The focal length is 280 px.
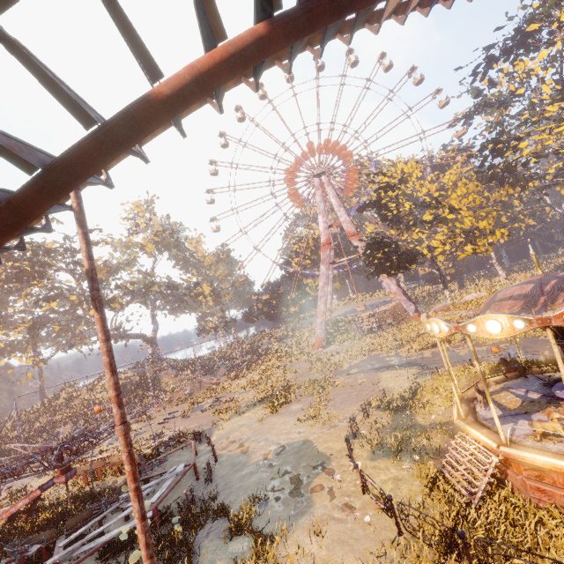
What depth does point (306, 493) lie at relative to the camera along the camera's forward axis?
10.7 metres

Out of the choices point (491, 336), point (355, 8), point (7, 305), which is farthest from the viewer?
point (7, 305)

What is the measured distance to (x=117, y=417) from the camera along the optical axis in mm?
4246

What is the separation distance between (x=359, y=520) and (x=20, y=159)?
11.6 meters

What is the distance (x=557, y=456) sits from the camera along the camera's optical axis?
7.14 meters

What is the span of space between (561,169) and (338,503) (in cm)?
4701

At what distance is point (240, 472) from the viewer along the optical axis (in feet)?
44.4

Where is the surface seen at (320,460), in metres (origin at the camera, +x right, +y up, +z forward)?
(1.72, -7.98, 12.62)

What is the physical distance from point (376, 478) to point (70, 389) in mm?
49864

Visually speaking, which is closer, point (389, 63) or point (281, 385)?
point (281, 385)

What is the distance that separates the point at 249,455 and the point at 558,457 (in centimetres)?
1269

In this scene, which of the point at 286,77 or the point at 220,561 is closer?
the point at 220,561

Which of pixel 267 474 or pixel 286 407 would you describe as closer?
pixel 267 474

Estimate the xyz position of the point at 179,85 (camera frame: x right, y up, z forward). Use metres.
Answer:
(-1.17, 2.25, 3.22)

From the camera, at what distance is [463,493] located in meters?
8.49

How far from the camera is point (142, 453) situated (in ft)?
51.9

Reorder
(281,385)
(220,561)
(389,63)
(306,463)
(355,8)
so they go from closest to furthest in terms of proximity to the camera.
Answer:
(355,8) < (220,561) < (306,463) < (281,385) < (389,63)

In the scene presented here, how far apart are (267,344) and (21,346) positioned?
45.3m

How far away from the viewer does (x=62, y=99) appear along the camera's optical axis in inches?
115

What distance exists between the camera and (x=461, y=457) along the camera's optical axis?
9.09m

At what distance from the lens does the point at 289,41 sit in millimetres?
3719

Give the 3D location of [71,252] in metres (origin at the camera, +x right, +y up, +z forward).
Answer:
(-24.41, 3.43, 32.75)

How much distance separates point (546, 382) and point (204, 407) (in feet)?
85.8
